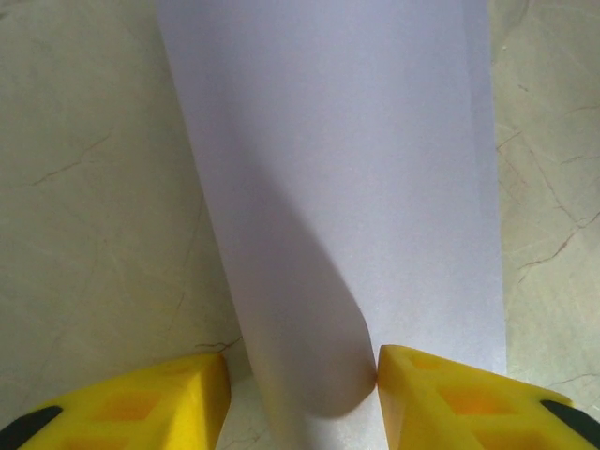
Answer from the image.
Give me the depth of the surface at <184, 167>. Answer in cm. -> about 8.0 cm
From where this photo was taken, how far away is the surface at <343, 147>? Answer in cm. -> about 9.1 cm
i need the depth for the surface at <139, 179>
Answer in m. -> about 0.077 m
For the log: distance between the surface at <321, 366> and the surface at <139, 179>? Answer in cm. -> about 6.6 cm
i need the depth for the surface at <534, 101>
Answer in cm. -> about 11.7 cm
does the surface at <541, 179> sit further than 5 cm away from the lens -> yes
